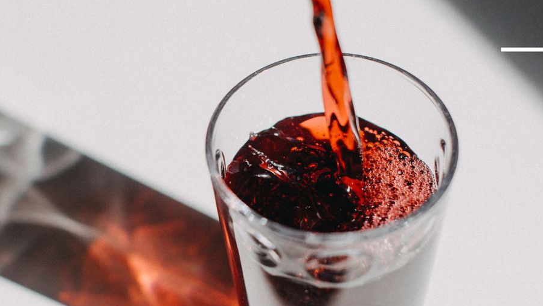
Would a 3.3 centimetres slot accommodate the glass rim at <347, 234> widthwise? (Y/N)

N

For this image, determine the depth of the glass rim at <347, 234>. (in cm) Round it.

Looks like 38 centimetres.

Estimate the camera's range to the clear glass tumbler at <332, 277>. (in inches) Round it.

It's 16 inches away.

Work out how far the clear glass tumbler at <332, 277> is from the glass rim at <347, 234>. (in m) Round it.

I'd say 0.03 metres.

